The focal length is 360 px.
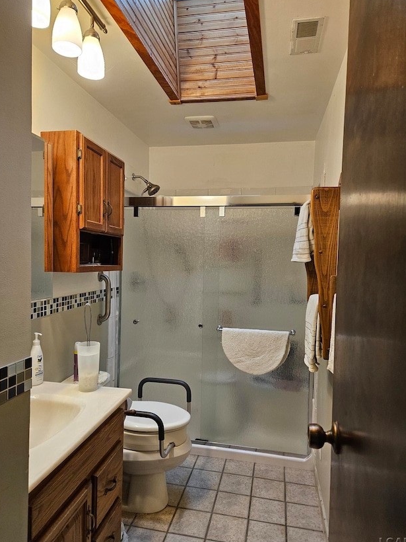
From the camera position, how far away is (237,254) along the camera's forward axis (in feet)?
8.35

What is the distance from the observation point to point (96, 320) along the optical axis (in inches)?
93.5

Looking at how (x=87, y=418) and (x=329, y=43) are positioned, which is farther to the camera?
(x=329, y=43)

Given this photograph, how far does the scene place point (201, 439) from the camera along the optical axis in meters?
2.65

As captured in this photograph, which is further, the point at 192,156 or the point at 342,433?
the point at 192,156

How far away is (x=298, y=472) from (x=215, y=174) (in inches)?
92.2

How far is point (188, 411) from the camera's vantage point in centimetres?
233

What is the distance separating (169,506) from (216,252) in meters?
1.60

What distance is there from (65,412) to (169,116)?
196 centimetres

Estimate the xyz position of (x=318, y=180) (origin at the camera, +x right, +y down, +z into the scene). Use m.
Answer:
(0.83, -0.66, 2.56)

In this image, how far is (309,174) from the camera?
9.58ft

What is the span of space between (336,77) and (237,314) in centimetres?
157

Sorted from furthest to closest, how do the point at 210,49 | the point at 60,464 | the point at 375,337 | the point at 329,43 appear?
the point at 210,49, the point at 329,43, the point at 60,464, the point at 375,337

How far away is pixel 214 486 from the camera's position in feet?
7.34

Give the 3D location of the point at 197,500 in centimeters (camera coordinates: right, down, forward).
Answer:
(-3, 134, 209)

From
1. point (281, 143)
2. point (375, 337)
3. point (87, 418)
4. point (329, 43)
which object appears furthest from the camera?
point (281, 143)

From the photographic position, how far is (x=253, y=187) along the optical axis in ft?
9.86

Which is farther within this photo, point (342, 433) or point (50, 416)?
point (50, 416)

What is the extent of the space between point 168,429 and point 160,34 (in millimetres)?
2003

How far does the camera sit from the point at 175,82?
6.58 feet

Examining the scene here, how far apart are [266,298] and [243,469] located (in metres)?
1.17

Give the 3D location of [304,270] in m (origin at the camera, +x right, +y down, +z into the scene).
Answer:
(0.70, -0.01, 2.45)

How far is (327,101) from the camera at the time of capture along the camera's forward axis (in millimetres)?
2164
